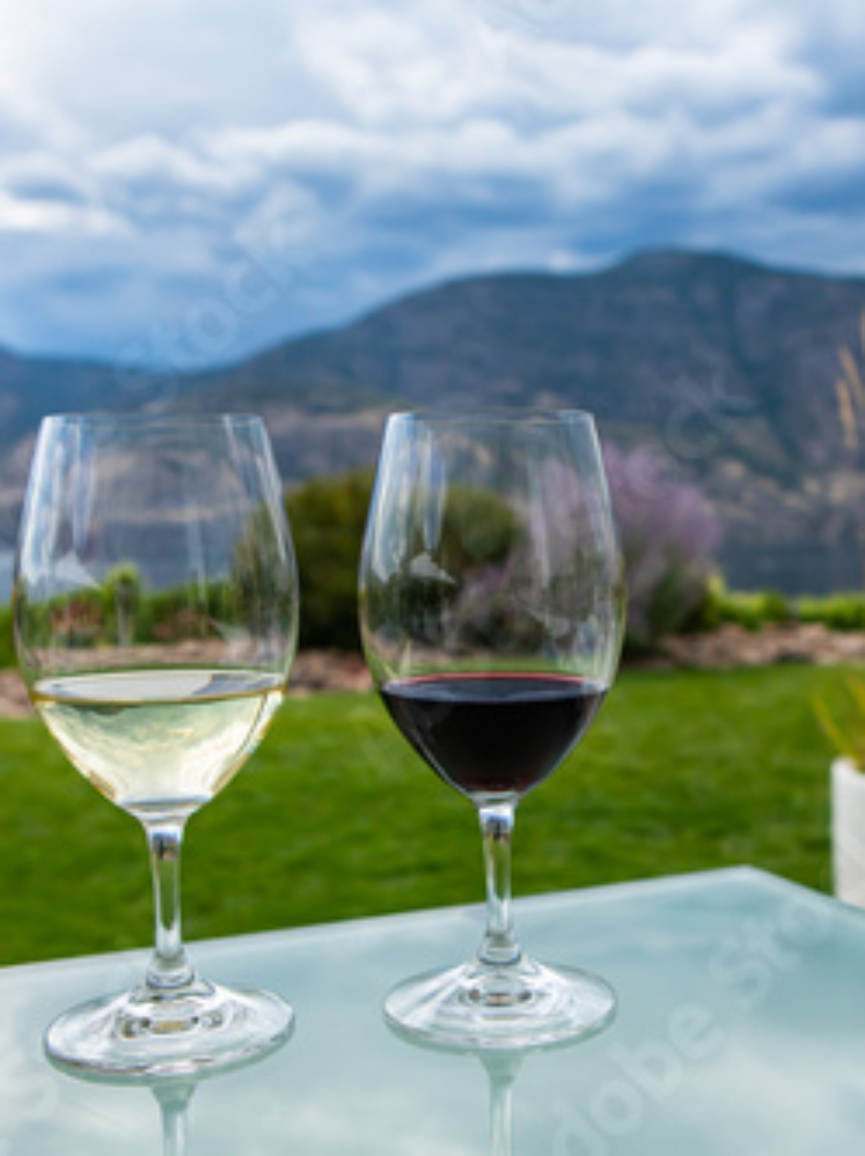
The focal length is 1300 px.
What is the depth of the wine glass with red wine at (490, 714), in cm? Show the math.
Opposite edges: (490, 412), (490, 1051)
Physical size ≈ 36.5 cm
Apparent size = 1051 − 412 = 639 px
Distance from the camera = focal length × physical size ÷ apparent size = 1300 × 36.5 ÷ 639 = 74.3 cm
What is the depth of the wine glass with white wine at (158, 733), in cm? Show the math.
Opposite edges: (154, 415), (154, 1079)
Physical size ≈ 35.2 cm
Apparent size = 1079 − 415 = 664 px
Distance from the camera = focal length × physical size ÷ apparent size = 1300 × 35.2 ÷ 664 = 68.9 cm
